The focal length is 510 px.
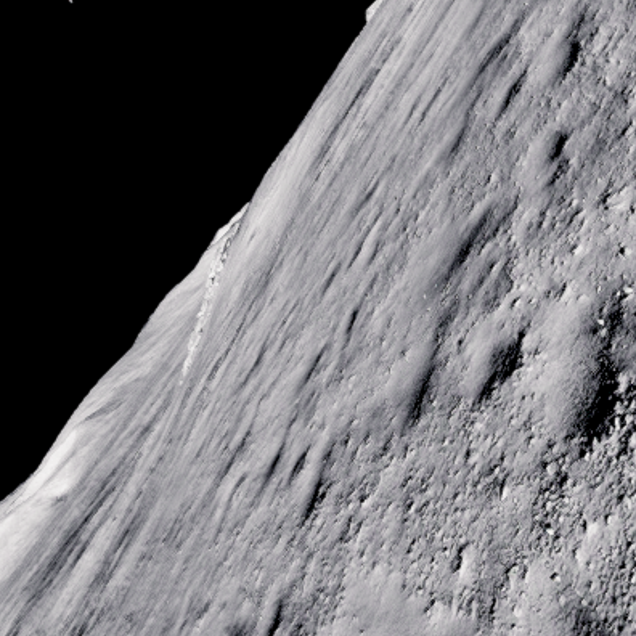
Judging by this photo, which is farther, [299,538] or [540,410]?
[299,538]

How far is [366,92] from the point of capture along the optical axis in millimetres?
19526

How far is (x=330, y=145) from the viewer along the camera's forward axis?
68.6 feet

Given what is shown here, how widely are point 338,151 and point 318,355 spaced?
38.2ft

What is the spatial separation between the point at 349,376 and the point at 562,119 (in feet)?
13.4

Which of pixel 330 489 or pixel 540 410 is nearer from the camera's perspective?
pixel 540 410

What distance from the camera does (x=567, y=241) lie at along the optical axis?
4.27 meters

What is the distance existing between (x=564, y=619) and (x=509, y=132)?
506 cm

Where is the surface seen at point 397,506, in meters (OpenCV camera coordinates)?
(0.69, 1.66, 4.85)

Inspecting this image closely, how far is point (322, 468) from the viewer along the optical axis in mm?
6832

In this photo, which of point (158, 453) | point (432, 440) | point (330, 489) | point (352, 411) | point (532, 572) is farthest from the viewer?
point (158, 453)

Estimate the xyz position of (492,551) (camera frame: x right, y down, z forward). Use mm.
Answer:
(1118, 1501, 3621)

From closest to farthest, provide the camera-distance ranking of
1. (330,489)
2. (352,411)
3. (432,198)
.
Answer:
1. (330,489)
2. (352,411)
3. (432,198)

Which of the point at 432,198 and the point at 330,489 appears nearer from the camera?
the point at 330,489

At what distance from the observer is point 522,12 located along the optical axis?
770 cm

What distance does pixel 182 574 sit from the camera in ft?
35.9

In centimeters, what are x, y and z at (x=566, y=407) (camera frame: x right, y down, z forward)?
(160, 56, 357)

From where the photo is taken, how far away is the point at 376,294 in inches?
310

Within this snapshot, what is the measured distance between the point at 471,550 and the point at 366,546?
57.8 inches

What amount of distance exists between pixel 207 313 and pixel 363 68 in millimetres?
17497

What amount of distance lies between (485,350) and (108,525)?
115 ft

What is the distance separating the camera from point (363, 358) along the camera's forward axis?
720 cm

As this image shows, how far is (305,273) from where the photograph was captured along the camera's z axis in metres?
13.5
